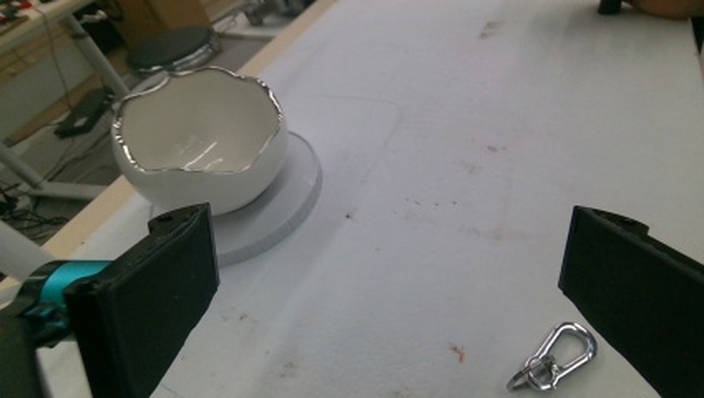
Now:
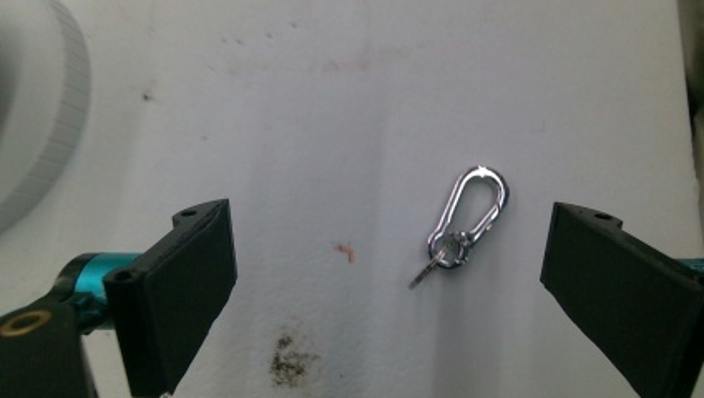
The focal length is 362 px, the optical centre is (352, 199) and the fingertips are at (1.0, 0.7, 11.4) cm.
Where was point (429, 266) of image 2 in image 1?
[524, 383]
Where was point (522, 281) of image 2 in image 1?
out of view
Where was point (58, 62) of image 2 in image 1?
[309, 183]
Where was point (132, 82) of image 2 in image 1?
[342, 205]
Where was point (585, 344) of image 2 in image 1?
out of view
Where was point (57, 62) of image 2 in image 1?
[308, 183]
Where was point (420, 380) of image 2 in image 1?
out of view
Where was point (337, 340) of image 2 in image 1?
out of view
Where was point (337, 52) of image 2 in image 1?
[480, 224]
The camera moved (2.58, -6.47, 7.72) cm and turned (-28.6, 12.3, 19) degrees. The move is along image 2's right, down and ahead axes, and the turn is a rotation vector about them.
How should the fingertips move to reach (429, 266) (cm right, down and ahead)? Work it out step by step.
Same point in image 1: (524, 383)
Lens distortion: small
Corrected for the turn = (524, 383) rotated by (28.6, -12.3, -19) degrees = (442, 142)
Disparity in y = 142 - 266 = -124 px
Pixels from centre = 142 - 199 = -57 px
Depth = (focal length * move down - pixels from centre * move ahead) / disparity = (362 * (-6.47) - (-57) * 7.72) / (-124) = (-2342.14 - (-440.04)) / (-124) = -1902.1 / (-124) = 15.3 cm
Right of the camera = (x - centre x) * depth / focal length = (429 - 352) * 15.3 / 362 = 3.3 cm
Down from the camera = (y - centre y) * depth / focal length = (266 - 199) * 15.3 / 362 = 2.8 cm
Offset = (right, down, depth) - fingertips = (3.3, 2.8, 15.3) - (1.0, 0.7, 11.4) = (2.3, 2.1, 3.9) cm
Between the fingers? no
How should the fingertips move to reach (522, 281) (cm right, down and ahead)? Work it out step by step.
Same point in image 1: out of view, so can't triangulate
Estimated depth ~ 15.3 cm
Right of the camera = (x - centre x) * depth / focal length = (522 - 352) * 15.3 / 362 = 7.2 cm
Down from the camera = (y - centre y) * depth / focal length = (281 - 199) * 15.3 / 362 = 3.5 cm
Offset = (right, down, depth) - fingertips = (7.2, 3.5, 15.3) - (1.0, 0.7, 11.4) = (6.2, 2.8, 3.9) cm
Between the fingers? no
